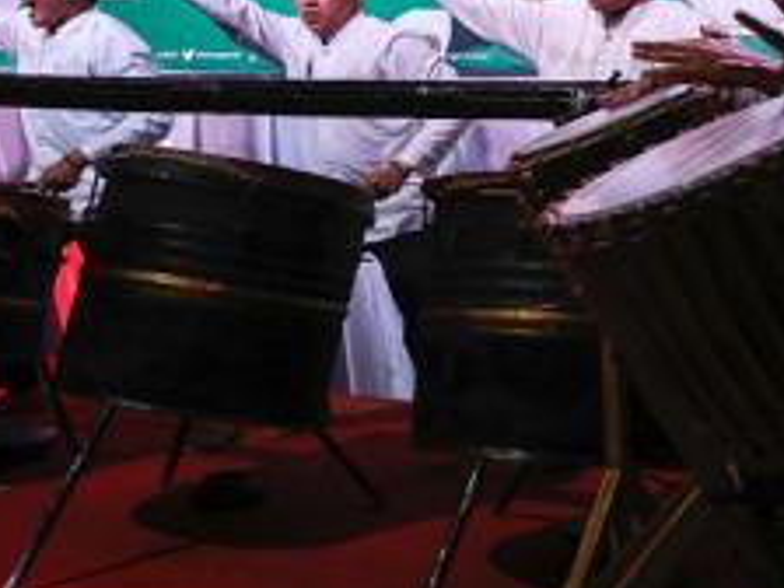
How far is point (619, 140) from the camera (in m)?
2.13
